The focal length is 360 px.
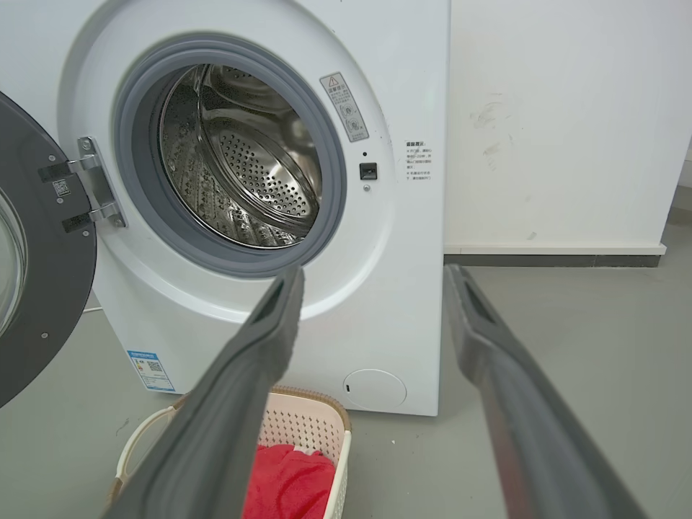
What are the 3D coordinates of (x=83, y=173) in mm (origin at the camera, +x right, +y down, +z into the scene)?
(-379, -125, 524)

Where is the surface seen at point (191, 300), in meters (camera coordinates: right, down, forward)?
(-0.265, 0.069, 0.625)

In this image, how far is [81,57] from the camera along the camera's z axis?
462mm

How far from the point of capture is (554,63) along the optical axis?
2.691 feet

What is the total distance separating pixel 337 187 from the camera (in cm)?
47.9

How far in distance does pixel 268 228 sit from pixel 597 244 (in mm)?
947

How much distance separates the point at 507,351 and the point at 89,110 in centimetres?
62.3

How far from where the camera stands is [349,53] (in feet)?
1.258

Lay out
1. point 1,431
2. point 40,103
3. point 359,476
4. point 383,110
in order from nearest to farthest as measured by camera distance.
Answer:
point 383,110
point 40,103
point 359,476
point 1,431

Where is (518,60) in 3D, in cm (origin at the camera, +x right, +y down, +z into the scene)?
(42.3, -48.9, 83.3)

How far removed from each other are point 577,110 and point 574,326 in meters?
0.547

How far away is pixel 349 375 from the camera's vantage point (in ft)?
2.064

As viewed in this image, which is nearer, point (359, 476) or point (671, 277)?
point (359, 476)

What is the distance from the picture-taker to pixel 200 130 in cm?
82.4

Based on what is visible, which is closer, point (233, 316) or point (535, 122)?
point (233, 316)

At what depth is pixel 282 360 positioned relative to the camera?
0.091 metres

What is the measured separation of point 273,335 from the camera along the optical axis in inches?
3.48

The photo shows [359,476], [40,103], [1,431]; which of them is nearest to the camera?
[40,103]

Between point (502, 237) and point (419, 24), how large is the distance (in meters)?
0.824

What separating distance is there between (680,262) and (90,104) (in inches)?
59.07

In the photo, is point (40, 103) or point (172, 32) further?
point (40, 103)

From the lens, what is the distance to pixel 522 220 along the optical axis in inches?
40.01

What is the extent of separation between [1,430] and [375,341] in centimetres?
84.5
